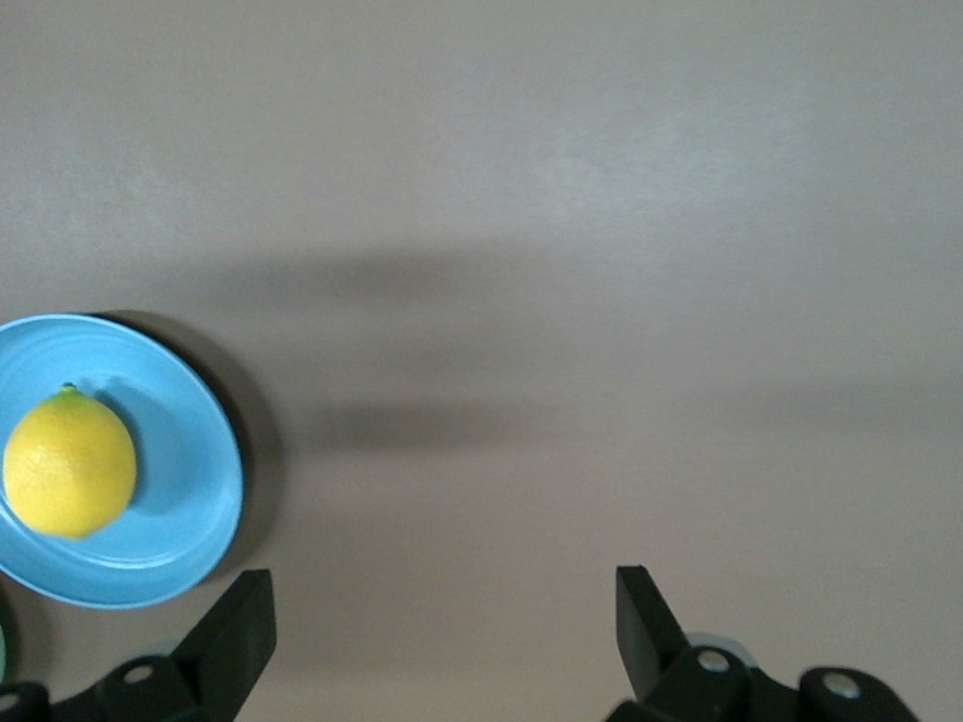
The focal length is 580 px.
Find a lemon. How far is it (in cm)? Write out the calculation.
Pixel: (69, 462)
Opposite edges: (21, 421), (116, 515)
Span in pixels = √((116 - 21)² + (515 - 421)²) = 134 px
True span ≈ 7.7 cm
Depth = focal length × true span / span in pixels = 580 × 7.7 / 134 = 33.3 cm
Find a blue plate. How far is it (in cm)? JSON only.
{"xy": [181, 465], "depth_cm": 38.3}
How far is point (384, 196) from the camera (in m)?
0.340
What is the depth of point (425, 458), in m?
0.376
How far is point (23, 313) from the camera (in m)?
0.373
